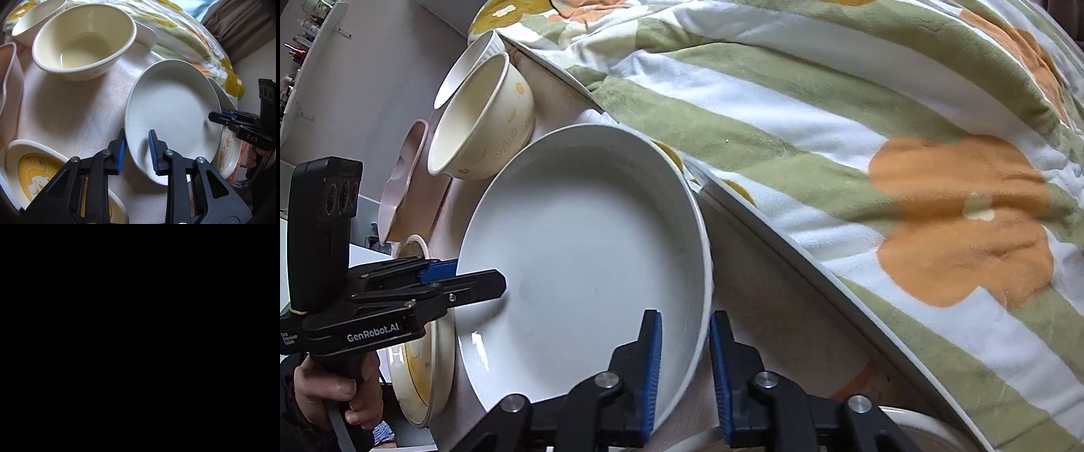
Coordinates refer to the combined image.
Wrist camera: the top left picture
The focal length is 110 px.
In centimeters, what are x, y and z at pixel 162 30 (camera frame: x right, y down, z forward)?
(11.4, -35.0, 39.3)

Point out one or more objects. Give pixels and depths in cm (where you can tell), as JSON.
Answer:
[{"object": "desk", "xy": [69, 107], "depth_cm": 11.5}, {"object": "white bowl", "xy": [34, 22]}, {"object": "cream bowl", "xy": [82, 41], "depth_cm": 12.3}, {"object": "pink dish", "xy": [8, 77]}, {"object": "bigger yellow duck plate", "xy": [34, 170]}, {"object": "small duck plate", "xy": [227, 150]}]

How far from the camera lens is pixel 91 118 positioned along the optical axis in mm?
120

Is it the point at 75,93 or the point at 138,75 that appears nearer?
the point at 75,93

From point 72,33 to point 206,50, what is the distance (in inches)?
25.84

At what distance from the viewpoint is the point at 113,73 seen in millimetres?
139

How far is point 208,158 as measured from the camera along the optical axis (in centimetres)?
13.3

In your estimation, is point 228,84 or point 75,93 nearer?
point 75,93

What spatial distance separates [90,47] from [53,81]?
7.2cm

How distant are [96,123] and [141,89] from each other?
6.7 cm

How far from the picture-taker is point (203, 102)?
6.64 inches

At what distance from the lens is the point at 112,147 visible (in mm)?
83

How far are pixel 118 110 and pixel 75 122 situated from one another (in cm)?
5.9

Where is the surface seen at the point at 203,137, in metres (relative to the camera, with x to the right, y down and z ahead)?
(0.114, 0.055, 0.154)

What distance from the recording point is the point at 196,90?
0.545 feet

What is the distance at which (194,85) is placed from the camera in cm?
16.3

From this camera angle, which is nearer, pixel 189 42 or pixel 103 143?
pixel 103 143

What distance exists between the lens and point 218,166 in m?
0.18
